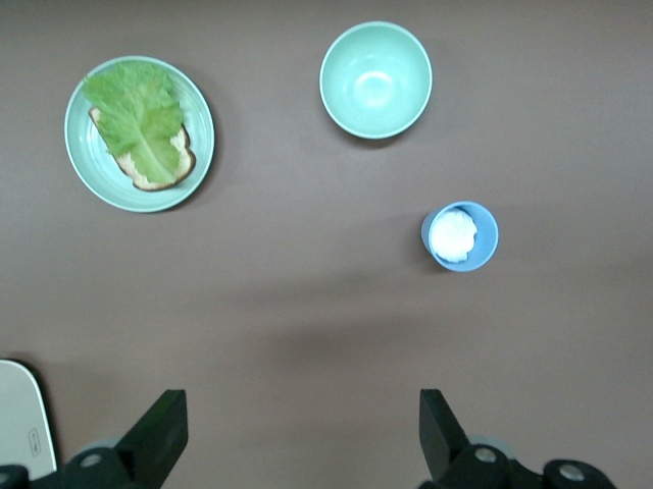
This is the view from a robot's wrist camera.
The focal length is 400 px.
Which way should you move, and how far in each direction, so you point directly at the mid blue cup? right by 0.198 m, then up by 0.046 m
How far away along the pointing direction is the mid blue cup from the gripper fingertips? 0.317 m
